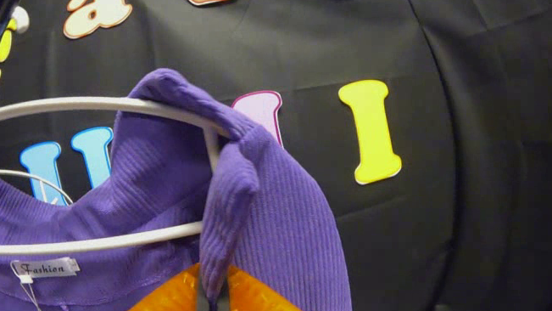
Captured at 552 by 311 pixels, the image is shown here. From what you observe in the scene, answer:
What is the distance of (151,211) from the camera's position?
13.9cm

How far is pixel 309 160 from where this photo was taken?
66.7cm

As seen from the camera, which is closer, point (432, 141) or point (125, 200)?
point (125, 200)

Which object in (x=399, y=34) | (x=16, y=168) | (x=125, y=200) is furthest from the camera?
(x=399, y=34)

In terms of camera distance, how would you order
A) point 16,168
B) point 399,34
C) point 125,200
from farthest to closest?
point 399,34, point 16,168, point 125,200

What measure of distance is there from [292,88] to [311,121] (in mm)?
103

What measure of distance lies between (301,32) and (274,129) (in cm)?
31.8

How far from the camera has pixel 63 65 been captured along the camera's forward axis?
563 mm

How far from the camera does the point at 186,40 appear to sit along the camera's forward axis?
0.63 metres

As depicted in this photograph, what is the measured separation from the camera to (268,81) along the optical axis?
2.148 feet

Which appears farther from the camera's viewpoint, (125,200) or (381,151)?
(381,151)

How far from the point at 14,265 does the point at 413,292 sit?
42.32 inches

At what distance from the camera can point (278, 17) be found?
667 millimetres

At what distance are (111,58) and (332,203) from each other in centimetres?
73.6

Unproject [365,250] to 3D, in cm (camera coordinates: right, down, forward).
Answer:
(26.6, 30.0, 70.4)

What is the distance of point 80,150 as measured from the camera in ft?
1.85

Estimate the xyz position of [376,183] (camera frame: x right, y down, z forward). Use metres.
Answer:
(0.275, 0.085, 0.701)

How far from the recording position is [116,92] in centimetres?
59.5

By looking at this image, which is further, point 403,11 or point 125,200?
point 403,11

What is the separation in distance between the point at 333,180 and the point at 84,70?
0.75 m

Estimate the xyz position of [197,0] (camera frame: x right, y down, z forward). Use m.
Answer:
(-0.197, -0.503, 0.636)

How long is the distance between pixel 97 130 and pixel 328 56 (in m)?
0.65

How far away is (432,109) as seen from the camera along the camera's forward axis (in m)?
0.74
